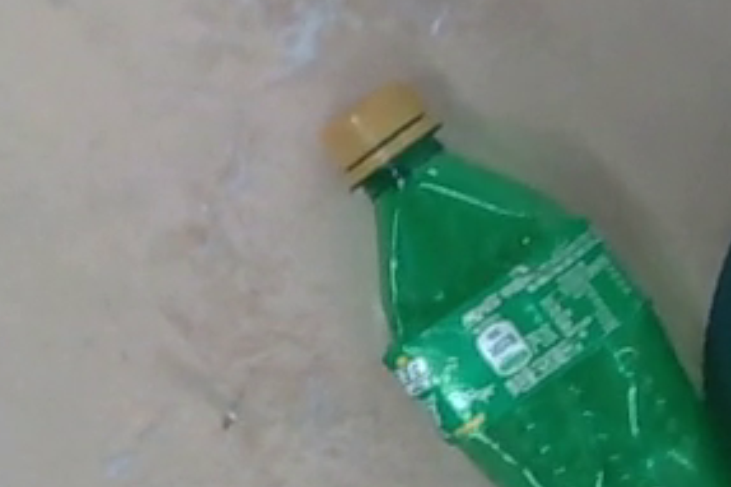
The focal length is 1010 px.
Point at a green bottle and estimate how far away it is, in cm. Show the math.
Position in the image: (531, 348)
Edge pixels: (435, 424), (619, 271)
Size in the image = sqrt((619 - 435)^2 + (424 - 271)^2) = 239 px
True size: about 6.5 cm
Distance = focal length * true size / size in the image = 1010 * 6.5 / 239 = 27.5 cm
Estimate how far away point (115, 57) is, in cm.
28.5
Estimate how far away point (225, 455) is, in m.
0.288
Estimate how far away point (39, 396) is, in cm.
27.7
